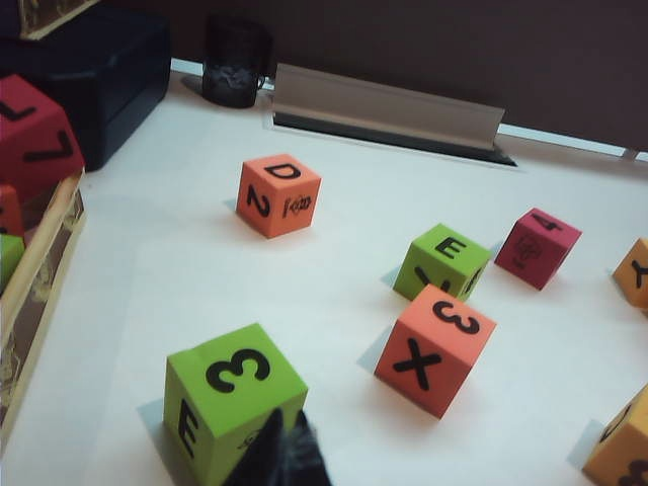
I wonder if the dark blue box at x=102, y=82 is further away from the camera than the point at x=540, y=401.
Yes.
